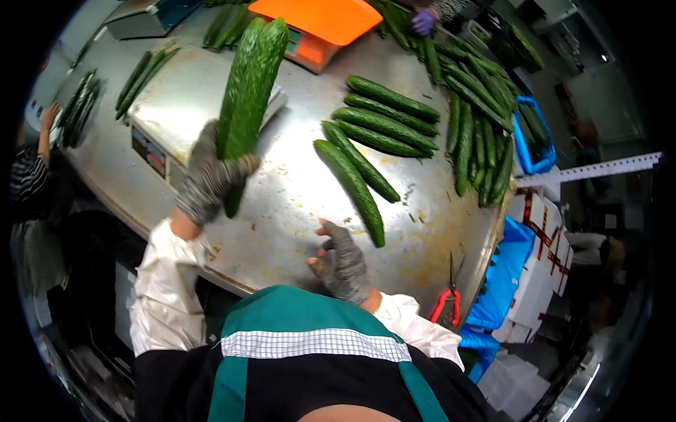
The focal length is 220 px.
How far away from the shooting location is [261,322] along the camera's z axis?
21.0 centimetres

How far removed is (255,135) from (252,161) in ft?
0.093

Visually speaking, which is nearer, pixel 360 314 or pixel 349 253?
pixel 360 314

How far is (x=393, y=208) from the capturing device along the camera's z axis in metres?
0.498

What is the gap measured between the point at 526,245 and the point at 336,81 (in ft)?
3.314

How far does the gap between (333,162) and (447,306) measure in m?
0.496

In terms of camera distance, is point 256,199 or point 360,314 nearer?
point 360,314

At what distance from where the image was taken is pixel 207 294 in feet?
3.310

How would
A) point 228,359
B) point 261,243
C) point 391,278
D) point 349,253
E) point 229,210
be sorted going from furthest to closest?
point 391,278 > point 261,243 > point 349,253 > point 229,210 > point 228,359

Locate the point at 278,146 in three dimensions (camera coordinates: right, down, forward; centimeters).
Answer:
(-13.3, -14.8, 45.7)

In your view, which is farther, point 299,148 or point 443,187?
point 443,187

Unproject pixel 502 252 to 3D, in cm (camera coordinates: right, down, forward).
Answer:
(80.1, 19.7, 82.1)

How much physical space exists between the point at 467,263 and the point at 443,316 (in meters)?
0.170

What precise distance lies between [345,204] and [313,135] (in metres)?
0.174

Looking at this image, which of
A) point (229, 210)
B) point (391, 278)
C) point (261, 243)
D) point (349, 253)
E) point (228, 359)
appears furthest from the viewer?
point (391, 278)

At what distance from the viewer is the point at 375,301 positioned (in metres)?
0.339

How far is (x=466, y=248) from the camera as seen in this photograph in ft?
1.773

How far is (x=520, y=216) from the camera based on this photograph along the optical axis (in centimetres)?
91.7

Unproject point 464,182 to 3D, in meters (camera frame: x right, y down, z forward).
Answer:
(0.339, -0.081, 0.506)

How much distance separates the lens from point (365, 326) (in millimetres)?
240

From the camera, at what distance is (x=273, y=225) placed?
1.477 feet

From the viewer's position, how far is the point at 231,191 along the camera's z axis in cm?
21.1

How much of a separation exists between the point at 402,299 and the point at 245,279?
32.8 centimetres
